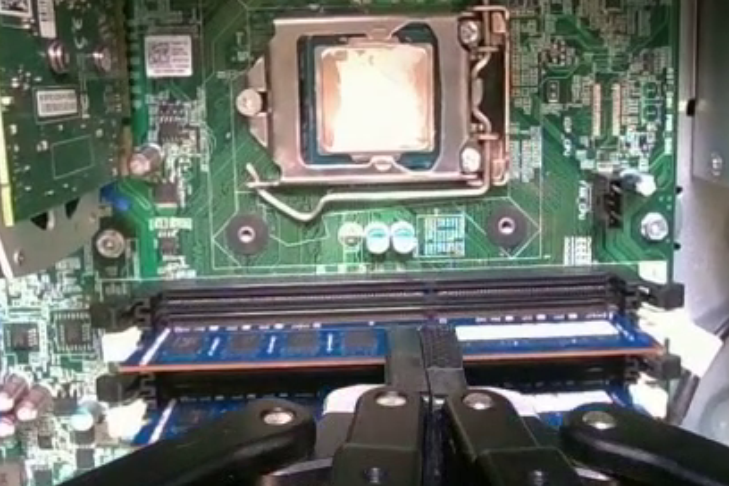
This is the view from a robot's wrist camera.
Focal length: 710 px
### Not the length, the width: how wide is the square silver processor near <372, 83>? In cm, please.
3.2 cm.

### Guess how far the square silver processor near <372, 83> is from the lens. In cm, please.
19.5 cm.

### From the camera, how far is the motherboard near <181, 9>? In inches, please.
7.7 in.

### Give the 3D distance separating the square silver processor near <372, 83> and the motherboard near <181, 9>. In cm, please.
5.7 cm.

